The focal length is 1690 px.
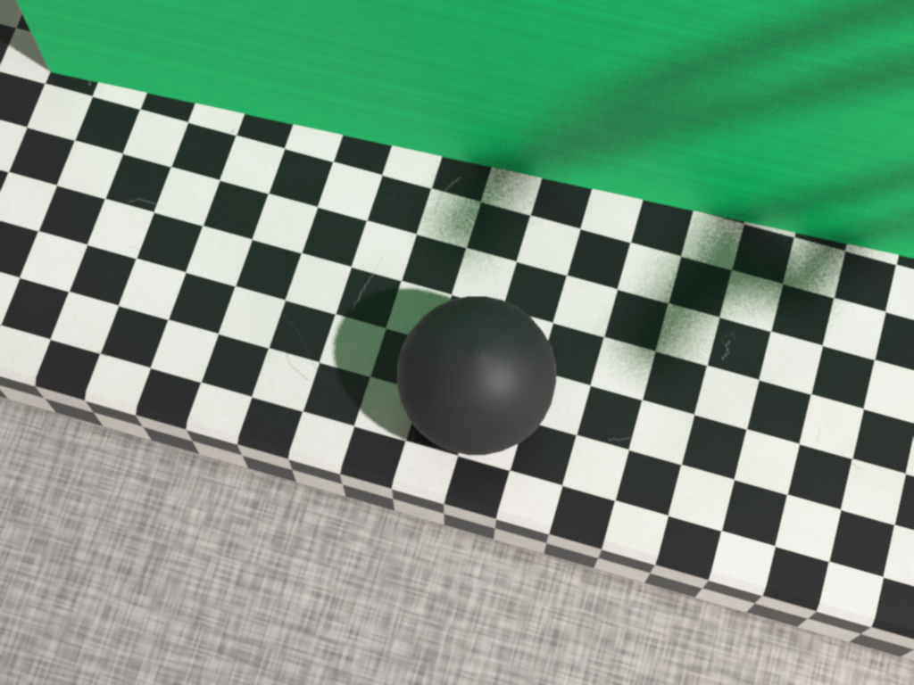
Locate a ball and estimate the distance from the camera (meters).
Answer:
[477, 375], 0.409 meters

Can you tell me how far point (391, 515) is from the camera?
1.208 metres

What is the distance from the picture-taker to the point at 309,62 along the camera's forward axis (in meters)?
0.436

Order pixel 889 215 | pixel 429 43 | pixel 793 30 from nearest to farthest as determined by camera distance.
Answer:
pixel 793 30, pixel 429 43, pixel 889 215

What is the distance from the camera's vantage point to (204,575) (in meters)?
1.194

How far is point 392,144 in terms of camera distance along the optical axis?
0.471m

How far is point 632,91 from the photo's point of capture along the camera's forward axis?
41.0 cm

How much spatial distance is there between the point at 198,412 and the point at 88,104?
0.096 meters

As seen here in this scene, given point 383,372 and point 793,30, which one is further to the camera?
point 383,372

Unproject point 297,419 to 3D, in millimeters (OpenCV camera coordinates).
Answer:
(-42, 20, 447)

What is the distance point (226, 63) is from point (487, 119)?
0.232ft

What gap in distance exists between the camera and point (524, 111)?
43.3 centimetres

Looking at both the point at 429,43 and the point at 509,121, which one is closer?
the point at 429,43

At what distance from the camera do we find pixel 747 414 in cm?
44.8

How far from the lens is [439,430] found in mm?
417

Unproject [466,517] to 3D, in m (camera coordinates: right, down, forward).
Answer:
(0.002, 0.046, 0.449)

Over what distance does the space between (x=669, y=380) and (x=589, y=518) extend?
44mm

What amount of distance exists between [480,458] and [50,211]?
137mm
